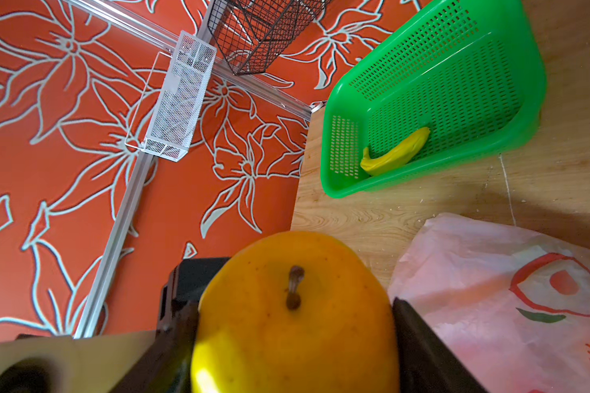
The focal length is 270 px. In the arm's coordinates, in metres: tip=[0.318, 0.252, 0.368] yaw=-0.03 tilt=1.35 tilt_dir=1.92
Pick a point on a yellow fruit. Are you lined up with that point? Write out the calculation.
Yellow fruit: at (307, 356)
Going straight down, the gripper lands at: (294, 314)
Offset right in the image: about 0.018 m
Offset up in the image: about -0.012 m
Image right, in the arm's axes = (cos(yaw), sin(yaw)) = (cos(-0.03), sin(-0.03)) = (1.000, -0.030)
Image up, in the arm's axes = (-sin(yaw), cos(yaw)) = (0.030, 1.000)
Move = offset right * image right + offset up * image up = 0.018 * (1.000, -0.030) + (-0.012) * (0.030, 1.000) = (0.018, -0.013) m
Goal = tip + move = (0.318, 0.252) + (0.018, -0.013) = (0.336, 0.239) m
Length of the move = sqrt(0.018^2 + (-0.013)^2) = 0.022 m
Lined up (within 0.02 m)? 0.022 >= 0.02, so no
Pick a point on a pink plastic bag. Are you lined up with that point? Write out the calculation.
Pink plastic bag: at (553, 324)
Going straight down, the gripper lands at: (294, 314)
Offset right in the image: about -0.008 m (as if seen from straight overhead; perspective puts the point's pixel right of the landing spot)
Offset up in the image: about 0.017 m (as if seen from straight overhead; perspective puts the point's pixel below the landing spot)
Image right, in the arm's axes = (cos(yaw), sin(yaw)) = (cos(-0.03), sin(-0.03)) = (1.000, -0.030)
Image up, in the arm's axes = (-sin(yaw), cos(yaw)) = (0.030, 1.000)
Move = offset right * image right + offset up * image up = -0.008 * (1.000, -0.030) + 0.017 * (0.030, 1.000) = (-0.007, 0.017) m
Goal = tip + move = (0.318, 0.252) + (-0.007, 0.017) = (0.311, 0.269) m
Length of the move = sqrt((-0.007)^2 + 0.017^2) = 0.018 m
Lined up (within 0.02 m)? 0.018 < 0.02, so yes
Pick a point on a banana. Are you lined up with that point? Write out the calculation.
Banana: at (401, 154)
Going straight down, the gripper lands at: (294, 314)
Offset right in the image: about -0.126 m (as if seen from straight overhead; perspective puts the point's pixel right of the landing spot)
Offset up in the image: about 0.287 m
Image right, in the arm's axes = (cos(yaw), sin(yaw)) = (cos(-0.03), sin(-0.03)) = (1.000, -0.030)
Image up, in the arm's axes = (-sin(yaw), cos(yaw)) = (0.030, 1.000)
Move = offset right * image right + offset up * image up = -0.126 * (1.000, -0.030) + 0.287 * (0.030, 1.000) = (-0.117, 0.291) m
Goal = tip + move = (0.318, 0.252) + (-0.117, 0.291) = (0.201, 0.543) m
Length of the move = sqrt((-0.117)^2 + 0.291^2) = 0.314 m
Lined up (within 0.02 m)? 0.314 >= 0.02, so no
